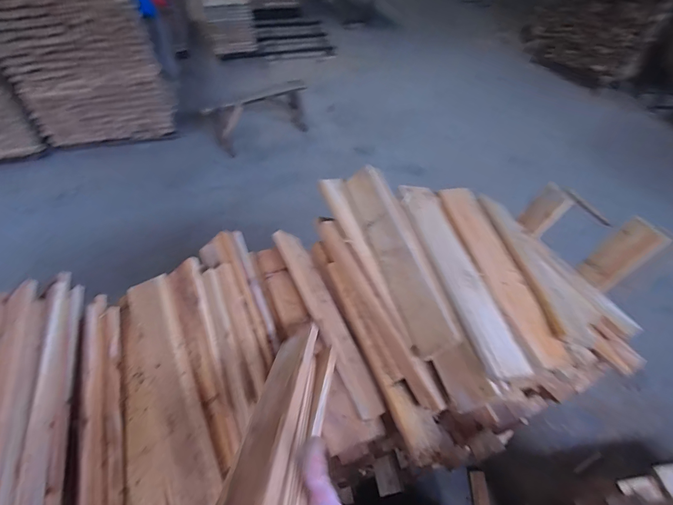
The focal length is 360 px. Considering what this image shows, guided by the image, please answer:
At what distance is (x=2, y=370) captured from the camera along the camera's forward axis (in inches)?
28.13

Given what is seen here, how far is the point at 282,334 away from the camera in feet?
2.76

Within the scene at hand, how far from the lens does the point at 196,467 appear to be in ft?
2.01

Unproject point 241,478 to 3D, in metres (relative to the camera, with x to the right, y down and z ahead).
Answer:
(-0.112, 0.265, 0.426)

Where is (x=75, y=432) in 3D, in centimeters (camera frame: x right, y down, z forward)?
(-49.9, 34.5, 69.3)

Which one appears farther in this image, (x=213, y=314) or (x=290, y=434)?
(x=213, y=314)

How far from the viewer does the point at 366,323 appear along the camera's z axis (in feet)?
2.69

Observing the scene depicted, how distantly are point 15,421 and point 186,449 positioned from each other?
0.33 meters

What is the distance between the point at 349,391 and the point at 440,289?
27.3cm

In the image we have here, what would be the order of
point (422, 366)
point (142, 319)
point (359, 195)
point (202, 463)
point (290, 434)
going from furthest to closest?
point (359, 195), point (142, 319), point (422, 366), point (202, 463), point (290, 434)

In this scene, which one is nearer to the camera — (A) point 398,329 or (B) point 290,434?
(B) point 290,434

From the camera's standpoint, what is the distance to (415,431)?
68.8cm

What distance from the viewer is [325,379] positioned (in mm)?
611

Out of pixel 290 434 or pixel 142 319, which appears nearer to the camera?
pixel 290 434

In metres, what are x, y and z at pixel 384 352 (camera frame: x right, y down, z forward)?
(0.102, 0.213, 0.772)

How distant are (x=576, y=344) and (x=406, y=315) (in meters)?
0.36

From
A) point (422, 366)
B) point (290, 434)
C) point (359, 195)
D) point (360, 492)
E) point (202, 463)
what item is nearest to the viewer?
point (290, 434)

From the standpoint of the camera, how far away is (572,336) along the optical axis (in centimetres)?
72.9

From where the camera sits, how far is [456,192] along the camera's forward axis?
97.5 cm

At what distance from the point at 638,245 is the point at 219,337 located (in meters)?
0.98

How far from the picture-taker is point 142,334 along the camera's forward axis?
762 millimetres

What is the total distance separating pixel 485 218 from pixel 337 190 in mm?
387

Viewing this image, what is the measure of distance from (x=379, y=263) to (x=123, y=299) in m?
0.60
